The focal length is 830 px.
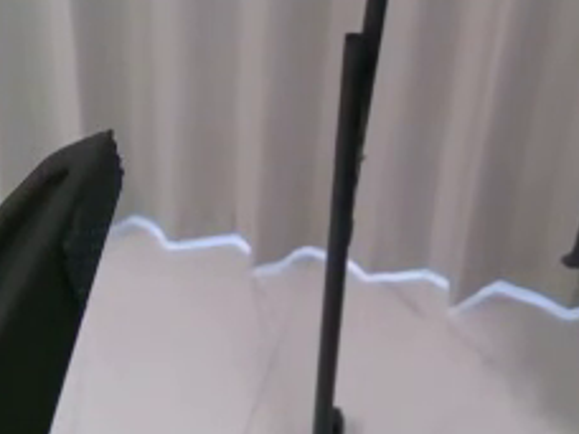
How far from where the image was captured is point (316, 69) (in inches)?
60.43

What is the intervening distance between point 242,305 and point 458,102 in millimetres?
567

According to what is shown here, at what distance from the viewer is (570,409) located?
56.76 inches

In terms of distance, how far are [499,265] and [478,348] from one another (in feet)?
0.68

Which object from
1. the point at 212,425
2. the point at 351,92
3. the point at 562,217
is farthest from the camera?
the point at 562,217

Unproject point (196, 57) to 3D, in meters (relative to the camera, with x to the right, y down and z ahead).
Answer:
(-0.166, -0.300, 1.555)

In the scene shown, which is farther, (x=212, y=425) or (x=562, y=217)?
(x=562, y=217)

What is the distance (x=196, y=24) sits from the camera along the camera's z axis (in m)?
1.52

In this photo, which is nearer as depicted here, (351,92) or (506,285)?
(351,92)

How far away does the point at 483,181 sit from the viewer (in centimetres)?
154.1

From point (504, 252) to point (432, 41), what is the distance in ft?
1.58

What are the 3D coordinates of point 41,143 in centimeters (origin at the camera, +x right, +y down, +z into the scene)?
(-48.8, -14.8, 169.9)

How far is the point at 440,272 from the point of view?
1.70 meters

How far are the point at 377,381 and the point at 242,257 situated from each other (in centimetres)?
42.4

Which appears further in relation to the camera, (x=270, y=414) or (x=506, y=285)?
(x=506, y=285)

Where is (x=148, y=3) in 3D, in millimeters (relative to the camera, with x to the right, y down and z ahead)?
(-253, -393, 1530)

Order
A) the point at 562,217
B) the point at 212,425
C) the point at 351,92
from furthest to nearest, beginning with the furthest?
the point at 562,217 > the point at 212,425 > the point at 351,92

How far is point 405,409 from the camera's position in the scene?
4.661ft

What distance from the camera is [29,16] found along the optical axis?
1.56 m

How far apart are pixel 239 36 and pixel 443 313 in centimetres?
67.4

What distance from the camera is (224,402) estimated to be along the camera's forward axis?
1414mm

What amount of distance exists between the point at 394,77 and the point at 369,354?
0.52 metres

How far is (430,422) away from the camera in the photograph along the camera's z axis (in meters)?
1.40
